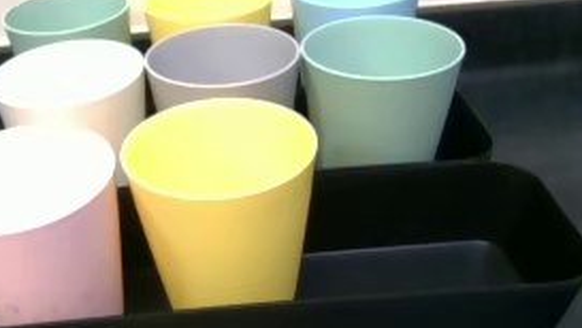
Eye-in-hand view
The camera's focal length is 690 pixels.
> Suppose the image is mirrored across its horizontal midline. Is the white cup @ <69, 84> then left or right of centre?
left
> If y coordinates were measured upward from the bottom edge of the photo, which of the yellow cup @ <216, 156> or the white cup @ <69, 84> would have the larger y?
the white cup
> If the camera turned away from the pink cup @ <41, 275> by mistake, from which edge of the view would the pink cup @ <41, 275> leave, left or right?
left
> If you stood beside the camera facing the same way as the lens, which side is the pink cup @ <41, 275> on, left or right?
left
